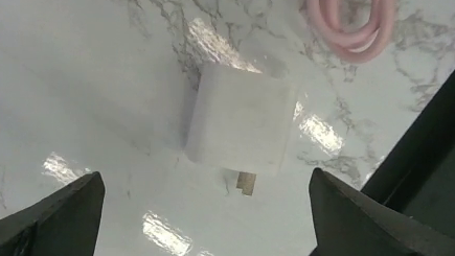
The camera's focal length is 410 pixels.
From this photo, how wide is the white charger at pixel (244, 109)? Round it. ~2 in
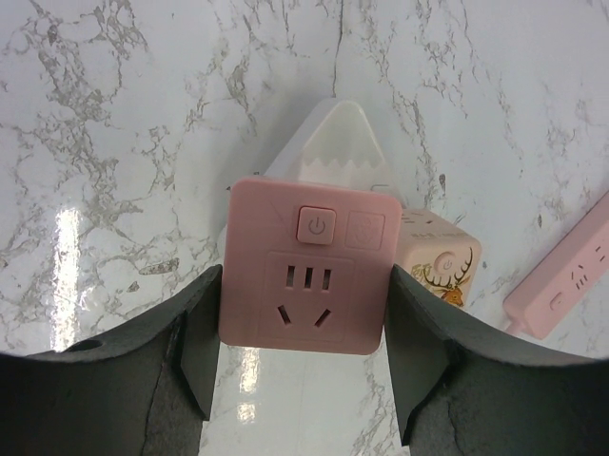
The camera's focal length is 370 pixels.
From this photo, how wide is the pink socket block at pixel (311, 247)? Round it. ~2 in
